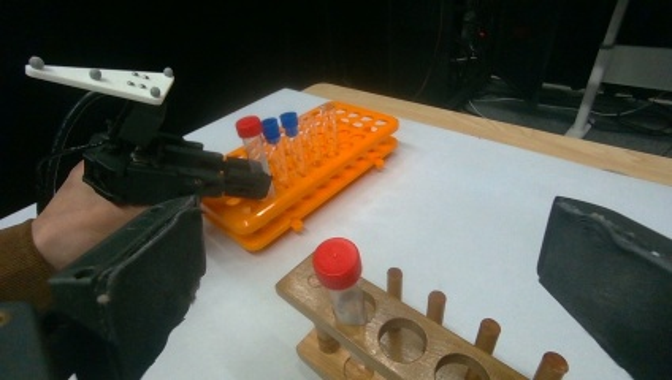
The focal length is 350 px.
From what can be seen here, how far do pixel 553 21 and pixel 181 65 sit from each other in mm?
1420

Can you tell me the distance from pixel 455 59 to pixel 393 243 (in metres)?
1.656

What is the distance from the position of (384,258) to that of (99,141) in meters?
0.247

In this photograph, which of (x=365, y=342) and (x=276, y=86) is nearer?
(x=365, y=342)

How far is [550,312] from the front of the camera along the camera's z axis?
0.837ft

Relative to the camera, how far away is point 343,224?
35.7 centimetres

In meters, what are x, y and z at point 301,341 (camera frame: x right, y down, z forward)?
(-0.023, 0.107, 0.243)

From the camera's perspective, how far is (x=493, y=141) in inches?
17.62

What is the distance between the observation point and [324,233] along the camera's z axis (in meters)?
0.348

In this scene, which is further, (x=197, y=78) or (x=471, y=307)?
(x=197, y=78)

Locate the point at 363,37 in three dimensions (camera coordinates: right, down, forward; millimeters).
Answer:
(132, -703, 1567)

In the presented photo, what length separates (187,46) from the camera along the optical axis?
1109 millimetres

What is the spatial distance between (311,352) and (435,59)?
1531mm

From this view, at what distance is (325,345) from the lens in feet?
0.752

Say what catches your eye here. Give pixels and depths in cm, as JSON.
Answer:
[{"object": "wooden rack", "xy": [397, 333], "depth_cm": 17.8}]

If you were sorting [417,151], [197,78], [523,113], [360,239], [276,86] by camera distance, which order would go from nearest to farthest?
[360,239] < [417,151] < [197,78] < [276,86] < [523,113]

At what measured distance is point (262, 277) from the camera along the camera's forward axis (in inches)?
12.24

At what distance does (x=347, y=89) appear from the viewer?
27.40 inches
